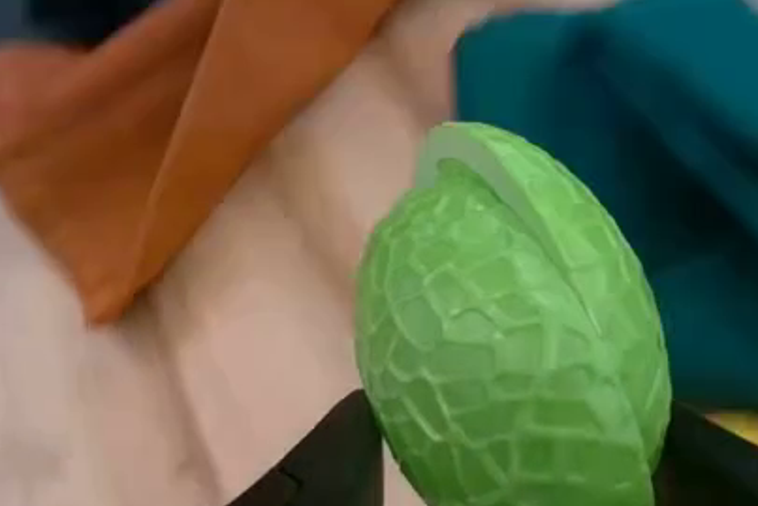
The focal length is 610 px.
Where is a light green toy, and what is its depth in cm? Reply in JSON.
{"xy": [512, 345], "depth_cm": 8.1}
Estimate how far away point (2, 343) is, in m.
0.257
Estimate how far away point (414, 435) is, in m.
0.089
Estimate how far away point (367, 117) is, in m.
0.284
